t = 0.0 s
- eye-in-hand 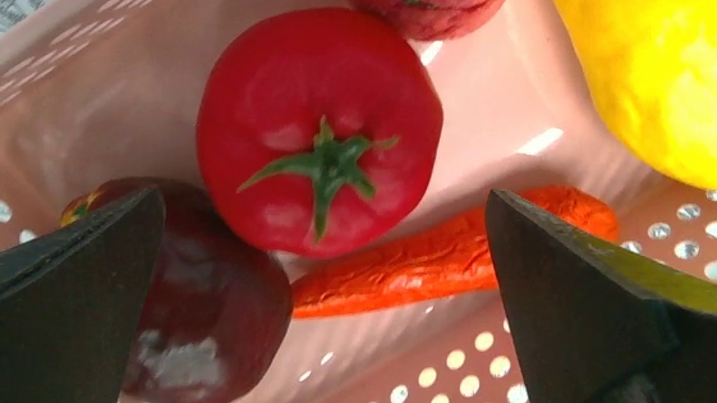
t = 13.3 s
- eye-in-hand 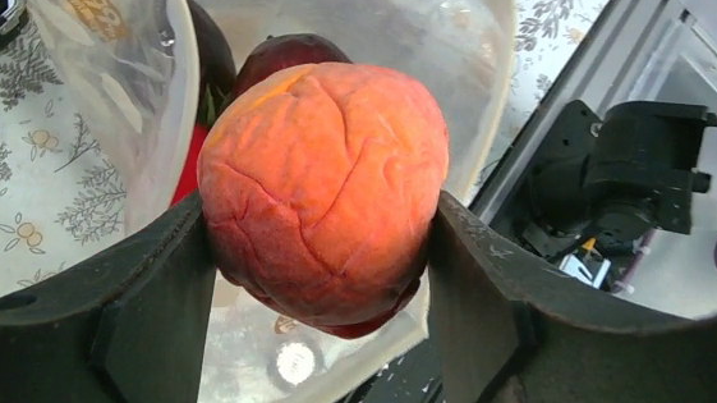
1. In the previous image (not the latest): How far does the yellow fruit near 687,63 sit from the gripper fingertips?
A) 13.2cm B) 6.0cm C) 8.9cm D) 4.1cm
A)
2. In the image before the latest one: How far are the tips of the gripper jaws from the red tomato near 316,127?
2.1cm.
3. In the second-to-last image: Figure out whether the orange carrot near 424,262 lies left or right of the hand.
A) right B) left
A)
